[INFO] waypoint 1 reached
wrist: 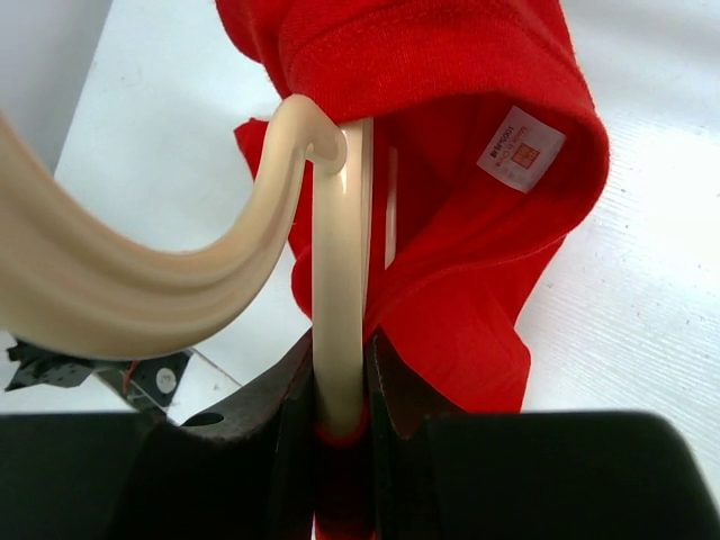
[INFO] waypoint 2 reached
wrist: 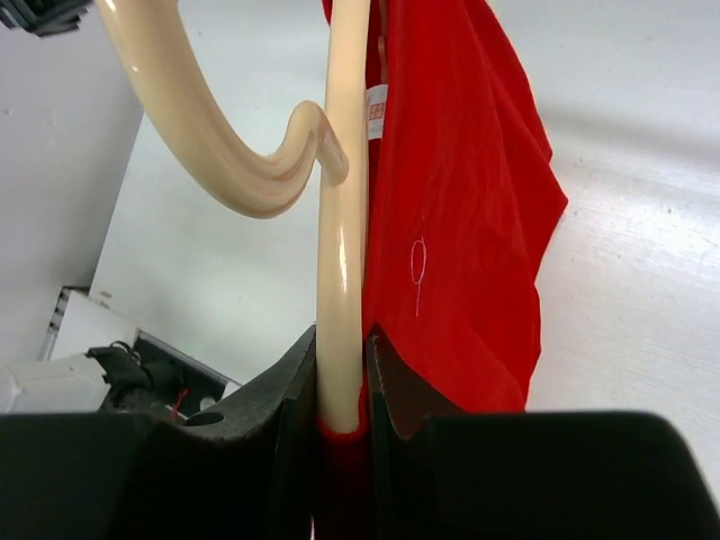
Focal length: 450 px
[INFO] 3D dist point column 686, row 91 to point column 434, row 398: 20.6 inches.
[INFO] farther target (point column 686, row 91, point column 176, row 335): Point column 176, row 335.
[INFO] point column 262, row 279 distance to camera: 25.3 inches.
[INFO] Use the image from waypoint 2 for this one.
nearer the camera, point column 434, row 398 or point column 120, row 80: Point column 434, row 398.
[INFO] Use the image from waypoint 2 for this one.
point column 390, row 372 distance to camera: 3.9 inches.
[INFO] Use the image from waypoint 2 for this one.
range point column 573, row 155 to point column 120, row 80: 29.5 inches.
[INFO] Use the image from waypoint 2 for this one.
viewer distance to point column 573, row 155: 19.1 inches.
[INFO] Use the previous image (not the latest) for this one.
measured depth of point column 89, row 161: 23.6 inches.
